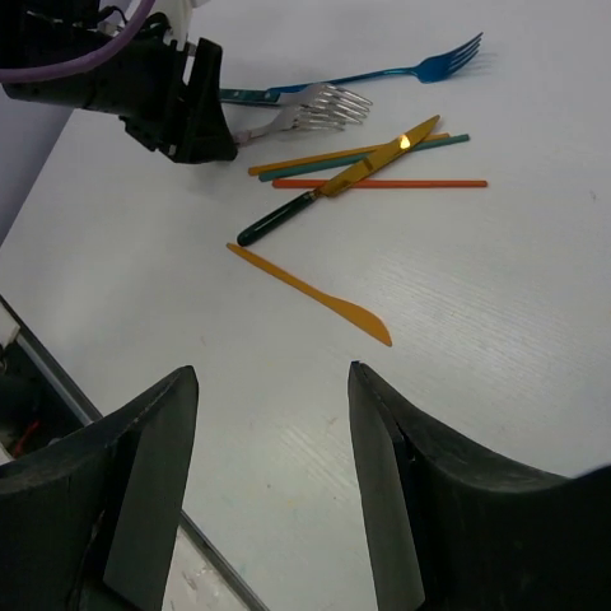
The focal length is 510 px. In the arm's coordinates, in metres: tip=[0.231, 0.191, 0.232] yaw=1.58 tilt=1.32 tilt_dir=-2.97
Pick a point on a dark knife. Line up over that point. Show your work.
Dark knife: pixel (312, 196)
Going straight down, the gripper lands at: (462, 447)
Offset right in the picture ≈ -0.089 m
Offset up in the picture ≈ 0.208 m
Picture right, in the arm's axes = (cos(yaw), sin(yaw)) = (cos(1.58), sin(1.58)) = (-0.009, 1.000)
Picture up, in the arm's axes = (-sin(yaw), cos(yaw)) = (-1.000, -0.009)
Move = offset right × picture right + offset up × picture up = -0.089 × (-0.009, 1.000) + 0.208 × (-1.000, -0.009) = (-0.207, -0.091) m
New position = tip + move = (0.231, 0.191) + (-0.207, -0.091) = (0.024, 0.100) m
Length of the move = √((-0.207)² + (-0.091)²) = 0.226 m
Already lined up (within 0.02 m)? 0.226 ≥ 0.02, so no
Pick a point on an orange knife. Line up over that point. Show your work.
Orange knife: pixel (313, 295)
Going straight down, the gripper lands at: (462, 447)
Offset right in the picture ≈ -0.098 m
Offset up in the picture ≈ 0.124 m
Picture right, in the arm's axes = (cos(yaw), sin(yaw)) = (cos(1.58), sin(1.58)) = (-0.009, 1.000)
Picture up, in the arm's axes = (-sin(yaw), cos(yaw)) = (-1.000, -0.009)
Move = offset right × picture right + offset up × picture up = -0.098 × (-0.009, 1.000) + 0.124 × (-1.000, -0.009) = (-0.123, -0.099) m
New position = tip + move = (0.231, 0.191) + (-0.123, -0.099) = (0.108, 0.092) m
Length of the move = √((-0.123)² + (-0.099)²) = 0.158 m
Already lined up (within 0.02 m)? 0.158 ≥ 0.02, so no
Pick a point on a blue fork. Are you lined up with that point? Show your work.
Blue fork: pixel (390, 74)
Going straight down, the gripper lands at: (462, 447)
Offset right in the picture ≈ -0.012 m
Offset up in the picture ≈ 0.300 m
Picture right, in the arm's axes = (cos(yaw), sin(yaw)) = (cos(1.58), sin(1.58)) = (-0.009, 1.000)
Picture up, in the arm's axes = (-sin(yaw), cos(yaw)) = (-1.000, -0.009)
Move = offset right × picture right + offset up × picture up = -0.012 × (-0.009, 1.000) + 0.300 × (-1.000, -0.009) = (-0.300, -0.015) m
New position = tip + move = (0.231, 0.191) + (-0.300, -0.015) = (-0.069, 0.176) m
Length of the move = √((-0.300)² + (-0.015)²) = 0.300 m
Lined up (within 0.02 m)? 0.300 ≥ 0.02, so no
